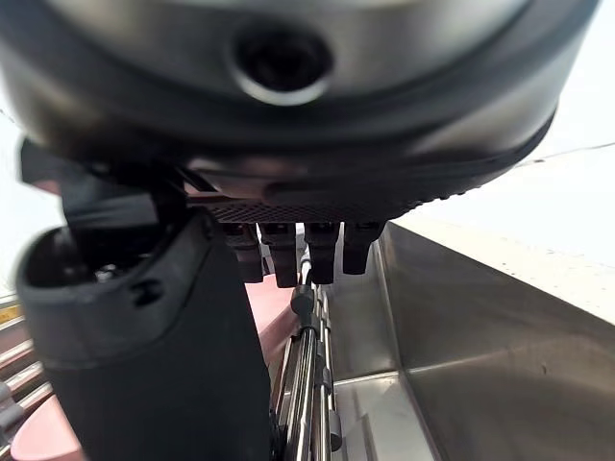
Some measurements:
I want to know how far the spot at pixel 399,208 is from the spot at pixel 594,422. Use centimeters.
10.4 centimeters.
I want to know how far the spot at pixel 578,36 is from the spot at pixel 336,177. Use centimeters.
4.4 centimeters.
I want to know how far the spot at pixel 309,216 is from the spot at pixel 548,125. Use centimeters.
5.8 centimeters.
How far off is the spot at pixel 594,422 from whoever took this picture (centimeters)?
9.7 centimeters.
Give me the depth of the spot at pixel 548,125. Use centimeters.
6.2 centimeters.
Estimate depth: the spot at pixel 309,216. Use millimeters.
83 millimeters.
